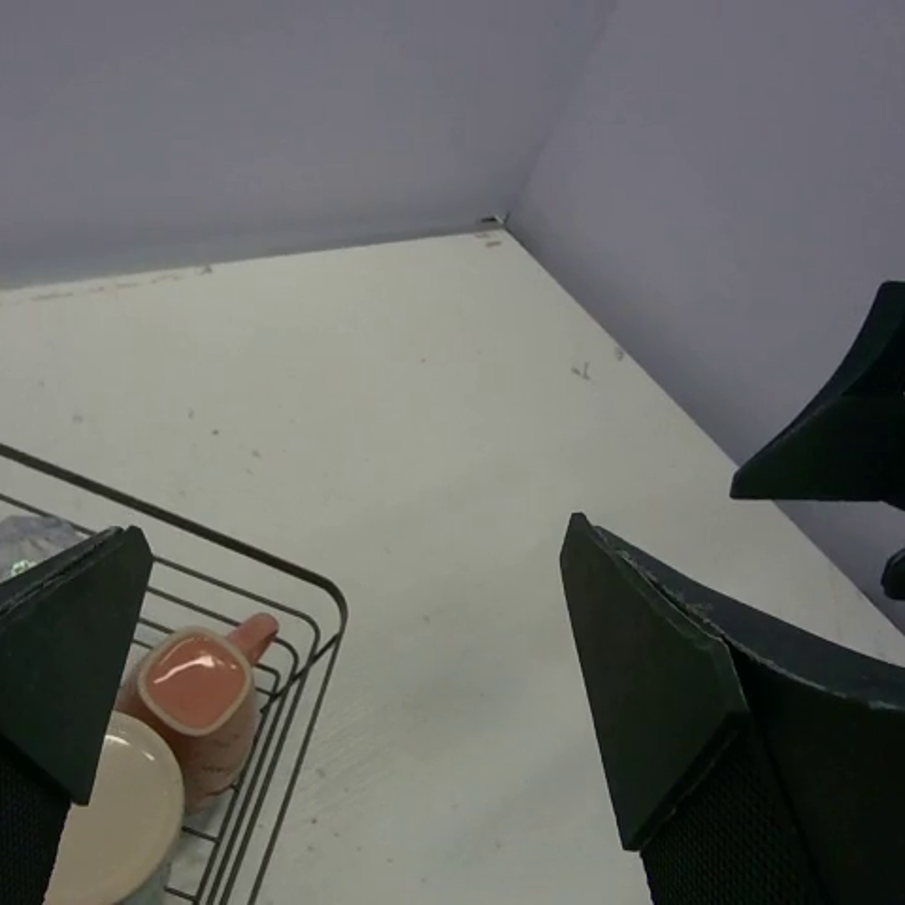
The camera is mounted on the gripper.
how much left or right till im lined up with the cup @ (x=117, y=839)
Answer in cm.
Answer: left by 9.1
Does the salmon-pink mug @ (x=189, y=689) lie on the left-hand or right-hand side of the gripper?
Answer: left
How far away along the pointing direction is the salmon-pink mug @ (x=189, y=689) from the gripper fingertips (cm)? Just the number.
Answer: 6.9
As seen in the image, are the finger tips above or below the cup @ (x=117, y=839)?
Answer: above
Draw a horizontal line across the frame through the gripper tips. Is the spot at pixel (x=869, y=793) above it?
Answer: no
